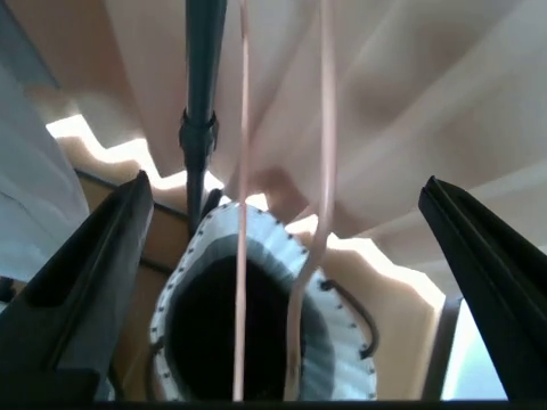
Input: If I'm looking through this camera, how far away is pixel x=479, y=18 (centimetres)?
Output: 36.3 cm
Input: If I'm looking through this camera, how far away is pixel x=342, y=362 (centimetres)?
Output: 72.4 cm
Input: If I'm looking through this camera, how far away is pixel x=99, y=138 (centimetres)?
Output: 103.3 cm
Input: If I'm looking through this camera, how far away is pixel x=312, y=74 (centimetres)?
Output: 49.7 cm
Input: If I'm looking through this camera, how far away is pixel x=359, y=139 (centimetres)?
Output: 63.8 cm
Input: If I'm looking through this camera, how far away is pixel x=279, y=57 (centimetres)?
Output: 48.7 cm
